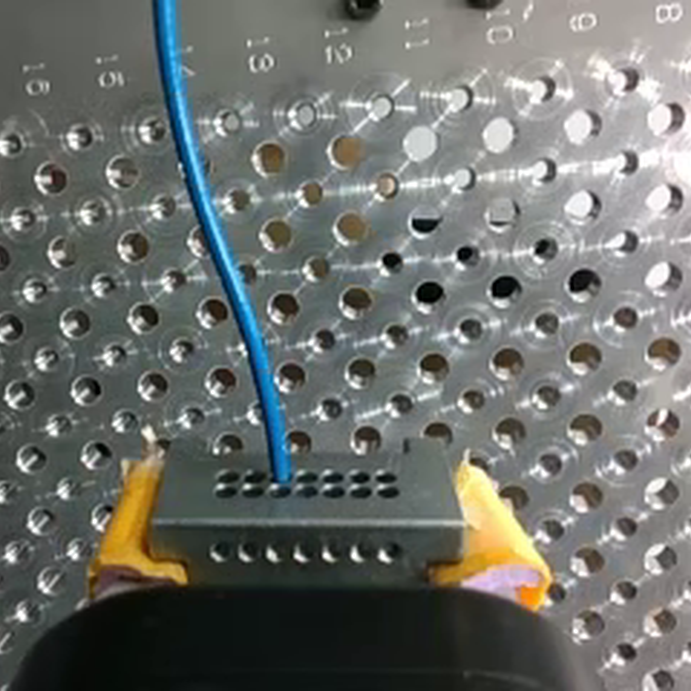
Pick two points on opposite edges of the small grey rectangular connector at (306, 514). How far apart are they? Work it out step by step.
True span ≈ 3.9 cm
Edge pixels: (153, 516), (461, 512)
Span in the image = sqrt((461 - 153)^2 + (516 - 512)^2) = 308 px
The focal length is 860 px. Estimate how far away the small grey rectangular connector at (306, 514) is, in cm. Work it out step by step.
Depth = focal length * true span / span in the image = 860 * 3.9 / 308 = 10.9 cm
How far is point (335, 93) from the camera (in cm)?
22.3
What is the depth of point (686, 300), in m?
0.23
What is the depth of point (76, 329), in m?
0.25
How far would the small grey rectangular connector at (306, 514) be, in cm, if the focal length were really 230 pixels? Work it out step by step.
Depth = focal length * true span / span in the image = 230 * 3.9 / 308 = 2.9 cm
